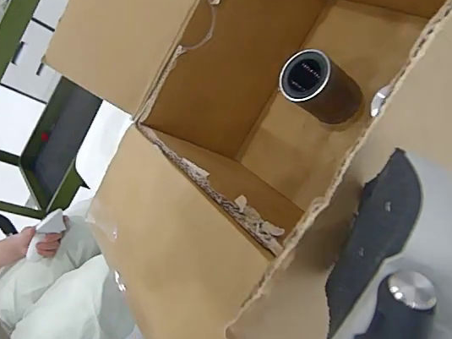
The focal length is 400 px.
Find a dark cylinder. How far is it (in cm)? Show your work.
Location: (323, 104)
Edge pixels: (303, 108), (339, 68)
Size in the image = sqrt((339 - 303)^2 + (108 - 68)^2) = 54 px
Physical size ≈ 4.7 cm
Depth = focal length * physical size / size in the image = 400 * 4.7 / 54 = 34.8 cm
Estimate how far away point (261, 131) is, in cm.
47.8
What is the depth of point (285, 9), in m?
0.431
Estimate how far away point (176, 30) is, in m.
0.385
